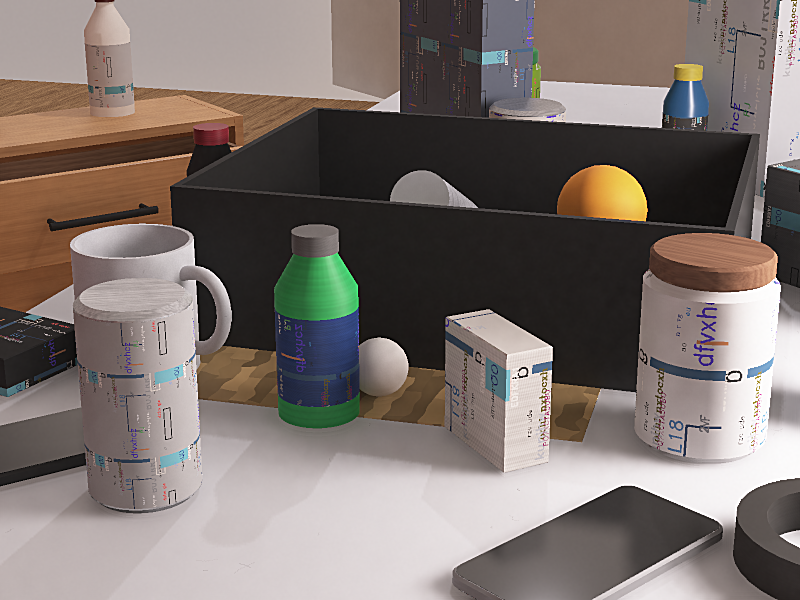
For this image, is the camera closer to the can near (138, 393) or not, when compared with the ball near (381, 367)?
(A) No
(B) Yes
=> B
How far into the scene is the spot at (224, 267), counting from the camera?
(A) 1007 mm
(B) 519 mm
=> A
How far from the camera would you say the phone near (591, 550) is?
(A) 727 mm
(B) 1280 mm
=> A
